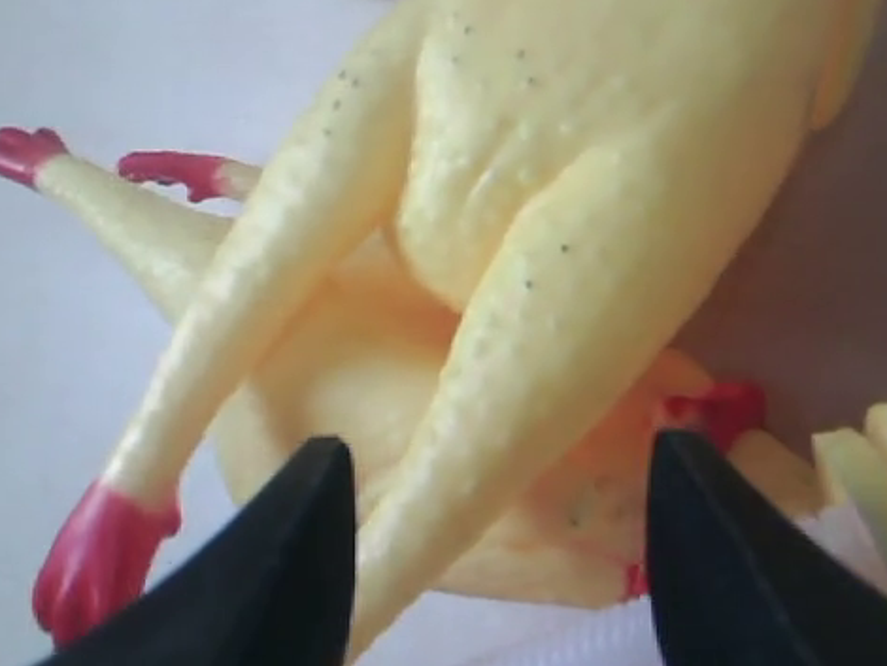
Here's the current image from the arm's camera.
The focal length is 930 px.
how far forward along the approach axis is the rubber chicken at (565,131) relative to the finger tips
Around 5 centimeters
I'm trying to aim at the rubber chicken at (565,131) — tell me the sideways and up/down shift.
1 centimeter to the right and 4 centimeters up
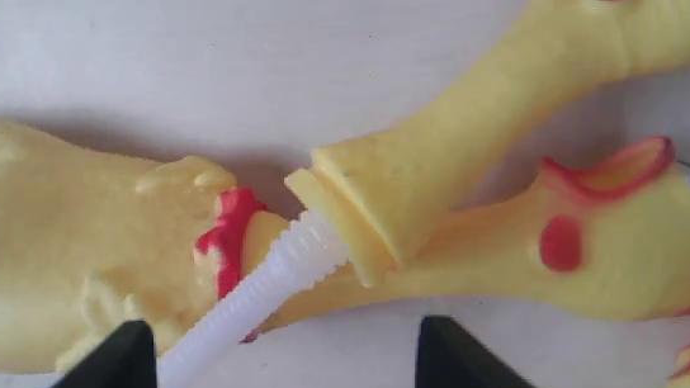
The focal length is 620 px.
how far forward along the approach axis is the rubber chicken at (605,19) relative to the finger tips
Around 7 centimeters
I'm trying to aim at the rubber chicken at (605,19) — tell me the sideways and up/down shift.
8 centimeters to the right and 6 centimeters up
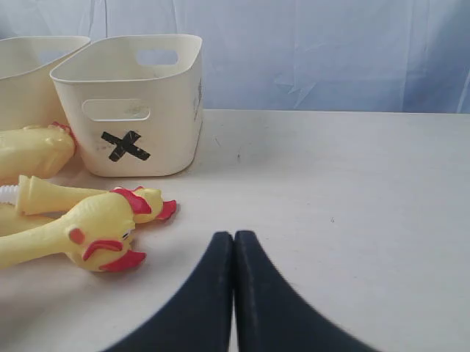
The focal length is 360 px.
how far forward along the approach axis is the rubber chicken at (92,234) relative to the finger tips
Around 18 centimeters
